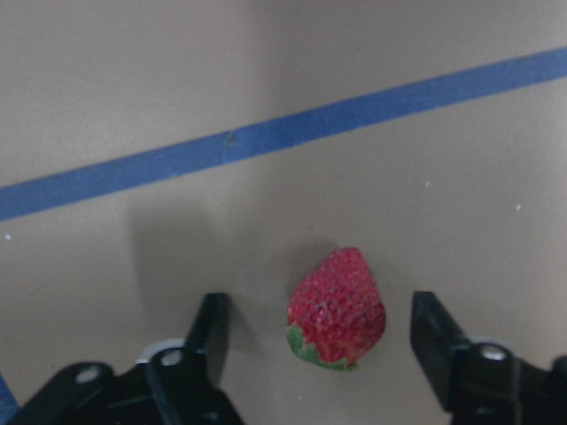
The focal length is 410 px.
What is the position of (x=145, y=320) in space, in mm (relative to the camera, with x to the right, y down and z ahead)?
(-50, 38, 144)

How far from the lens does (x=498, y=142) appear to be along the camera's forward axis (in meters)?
0.147

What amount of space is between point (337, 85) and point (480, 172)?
63 millimetres

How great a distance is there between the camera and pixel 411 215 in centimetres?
15.0

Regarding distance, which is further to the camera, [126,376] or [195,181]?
[195,181]

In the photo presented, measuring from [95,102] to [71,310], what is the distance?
0.069 m

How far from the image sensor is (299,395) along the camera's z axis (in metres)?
0.168

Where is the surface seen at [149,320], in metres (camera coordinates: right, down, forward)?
(-0.049, 0.038, 0.144)

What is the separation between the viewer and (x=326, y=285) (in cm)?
13.4

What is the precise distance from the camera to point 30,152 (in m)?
0.119

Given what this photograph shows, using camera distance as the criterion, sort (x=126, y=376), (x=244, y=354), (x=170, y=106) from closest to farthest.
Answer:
(x=126, y=376) < (x=170, y=106) < (x=244, y=354)

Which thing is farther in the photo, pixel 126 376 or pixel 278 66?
pixel 278 66

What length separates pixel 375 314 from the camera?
0.131 meters

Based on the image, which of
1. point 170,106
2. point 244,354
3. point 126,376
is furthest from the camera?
point 244,354

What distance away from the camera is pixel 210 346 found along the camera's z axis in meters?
0.115

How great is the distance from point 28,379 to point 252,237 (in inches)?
3.65

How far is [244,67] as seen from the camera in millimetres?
123

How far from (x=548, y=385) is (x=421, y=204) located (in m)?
0.071

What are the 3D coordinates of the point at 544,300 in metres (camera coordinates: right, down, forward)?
(0.108, 0.038, 0.176)

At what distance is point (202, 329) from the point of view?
4.66 inches

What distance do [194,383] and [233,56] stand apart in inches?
3.50

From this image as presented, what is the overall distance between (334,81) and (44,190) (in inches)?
3.69
